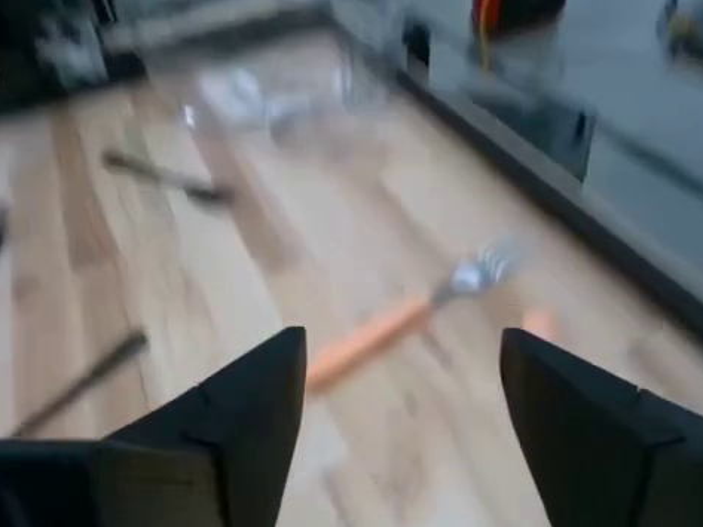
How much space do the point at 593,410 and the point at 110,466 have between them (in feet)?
0.208

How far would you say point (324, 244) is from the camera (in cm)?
40.1

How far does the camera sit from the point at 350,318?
0.346 metres

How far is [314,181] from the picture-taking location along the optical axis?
1.498 feet

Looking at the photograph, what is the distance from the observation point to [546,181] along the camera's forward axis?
1.359 feet

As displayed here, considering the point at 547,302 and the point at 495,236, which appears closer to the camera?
the point at 547,302

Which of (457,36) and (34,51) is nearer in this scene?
(34,51)

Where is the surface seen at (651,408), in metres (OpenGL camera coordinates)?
(0.042, -0.021, -0.067)

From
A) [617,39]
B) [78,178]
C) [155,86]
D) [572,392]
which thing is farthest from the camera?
[617,39]

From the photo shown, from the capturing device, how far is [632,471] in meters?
0.062

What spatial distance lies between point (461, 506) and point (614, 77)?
2.463 m

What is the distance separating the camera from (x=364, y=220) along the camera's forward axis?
0.419m

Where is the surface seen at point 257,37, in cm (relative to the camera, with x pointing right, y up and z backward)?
(-12.8, 31.0, -65.5)

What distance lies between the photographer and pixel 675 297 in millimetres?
328

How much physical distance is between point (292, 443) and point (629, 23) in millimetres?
3230

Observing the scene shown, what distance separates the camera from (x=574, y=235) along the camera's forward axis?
0.389 meters

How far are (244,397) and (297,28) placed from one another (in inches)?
27.31

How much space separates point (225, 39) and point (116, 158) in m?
0.259

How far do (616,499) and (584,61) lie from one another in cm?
270.4

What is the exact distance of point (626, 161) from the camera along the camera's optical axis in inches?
68.45

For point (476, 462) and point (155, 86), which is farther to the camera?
point (155, 86)

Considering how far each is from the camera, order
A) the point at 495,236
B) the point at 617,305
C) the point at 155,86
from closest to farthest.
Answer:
the point at 617,305, the point at 495,236, the point at 155,86

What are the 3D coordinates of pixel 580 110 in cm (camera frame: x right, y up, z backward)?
(48.6, 32.5, -100.9)
